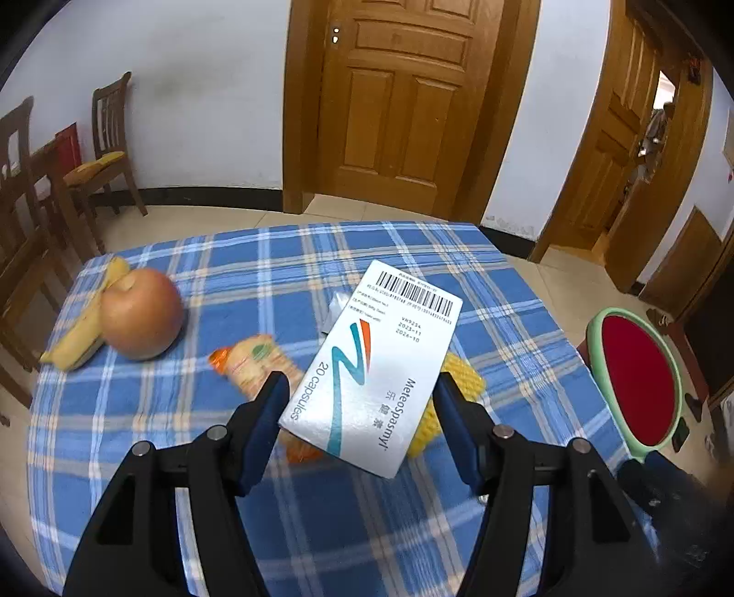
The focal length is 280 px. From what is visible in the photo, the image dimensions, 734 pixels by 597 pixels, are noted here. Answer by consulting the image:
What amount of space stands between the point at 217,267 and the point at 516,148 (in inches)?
48.69

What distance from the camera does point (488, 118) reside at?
945 millimetres

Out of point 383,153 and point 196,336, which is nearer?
point 196,336

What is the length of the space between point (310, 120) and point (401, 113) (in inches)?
17.00

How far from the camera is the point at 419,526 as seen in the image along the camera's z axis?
128 millimetres

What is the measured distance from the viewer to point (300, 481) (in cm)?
14.1

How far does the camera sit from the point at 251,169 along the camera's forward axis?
1.20 m

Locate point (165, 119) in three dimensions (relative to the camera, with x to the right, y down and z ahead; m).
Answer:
(-1.027, -0.961, 0.952)

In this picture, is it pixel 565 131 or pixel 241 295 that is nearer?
pixel 241 295

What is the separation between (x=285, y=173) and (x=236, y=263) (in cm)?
112.6

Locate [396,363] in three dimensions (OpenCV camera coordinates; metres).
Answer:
(0.013, 0.024, 0.111)

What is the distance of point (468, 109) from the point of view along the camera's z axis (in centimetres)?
103.2

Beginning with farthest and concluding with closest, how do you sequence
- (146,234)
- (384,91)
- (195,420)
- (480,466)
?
(146,234)
(384,91)
(195,420)
(480,466)

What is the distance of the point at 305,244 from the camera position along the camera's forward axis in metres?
0.29

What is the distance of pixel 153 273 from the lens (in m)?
0.17

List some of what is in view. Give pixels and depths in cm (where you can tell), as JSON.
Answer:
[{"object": "crumpled clear wrapper", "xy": [337, 308]}, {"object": "white medicine box", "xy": [376, 363], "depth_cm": 11.0}, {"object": "yellow foam net", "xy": [464, 381]}, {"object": "apple", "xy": [140, 312], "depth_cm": 14.7}, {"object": "banana", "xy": [78, 340]}, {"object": "orange snack wrapper", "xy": [250, 363], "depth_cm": 17.0}]

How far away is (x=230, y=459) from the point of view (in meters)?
0.07

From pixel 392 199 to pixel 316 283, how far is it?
4.396ft
